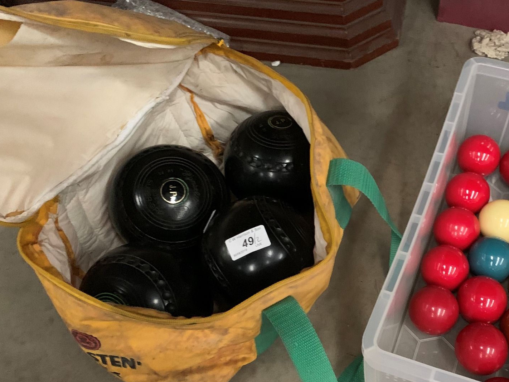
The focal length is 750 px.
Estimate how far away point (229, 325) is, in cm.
67.3
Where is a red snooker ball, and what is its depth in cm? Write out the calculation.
Position in the image: (480, 348)
Edges: (461, 330), (502, 367)
Apparent size = √((502 - 461)² + (367 - 330)²) = 55 px
Real size ≈ 5.3 cm
Distance from the camera = focal length · real size / apparent size = 750 · 5.3 / 55 = 72.3 cm
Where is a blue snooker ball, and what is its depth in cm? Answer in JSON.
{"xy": [491, 258], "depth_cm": 77.9}
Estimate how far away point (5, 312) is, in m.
0.84
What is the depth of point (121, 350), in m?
0.67
